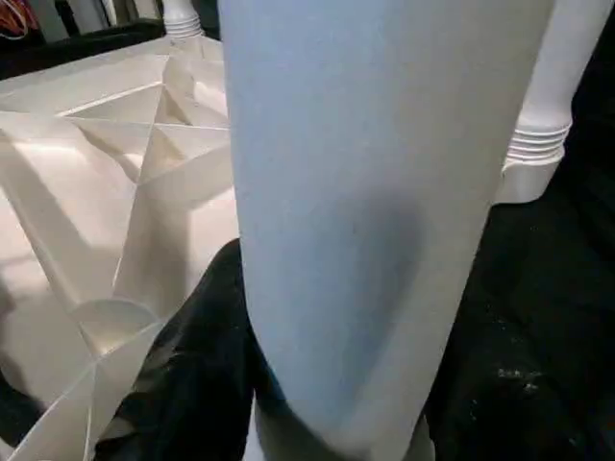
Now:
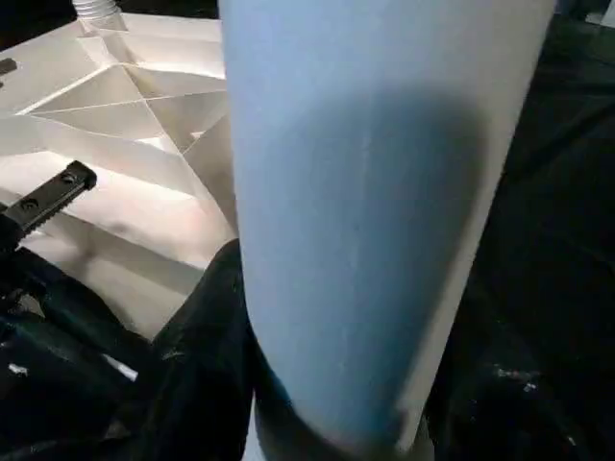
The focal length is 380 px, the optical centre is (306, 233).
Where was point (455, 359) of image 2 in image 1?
on the gripper
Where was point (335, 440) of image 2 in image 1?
moved
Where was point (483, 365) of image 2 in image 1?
on the gripper
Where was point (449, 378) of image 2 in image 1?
on the gripper
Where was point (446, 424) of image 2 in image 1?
on the gripper
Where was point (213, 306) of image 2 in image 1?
on the gripper
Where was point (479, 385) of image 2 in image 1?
on the gripper
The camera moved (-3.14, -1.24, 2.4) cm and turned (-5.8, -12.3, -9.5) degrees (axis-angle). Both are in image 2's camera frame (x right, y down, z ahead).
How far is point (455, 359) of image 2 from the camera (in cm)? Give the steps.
Match in image 1: it moves with the camera, so can't triangulate
Depth by eye ~ 6.7 cm
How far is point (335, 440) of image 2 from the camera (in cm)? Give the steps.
Match in image 1: it moved, so can't triangulate
Depth by eye ~ 7.1 cm
